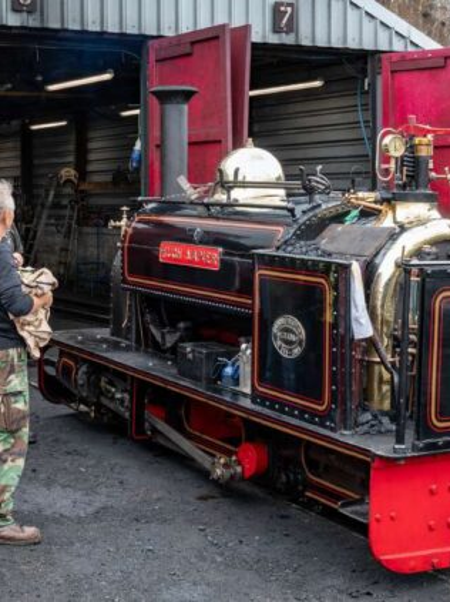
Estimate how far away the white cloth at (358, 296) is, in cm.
460.9
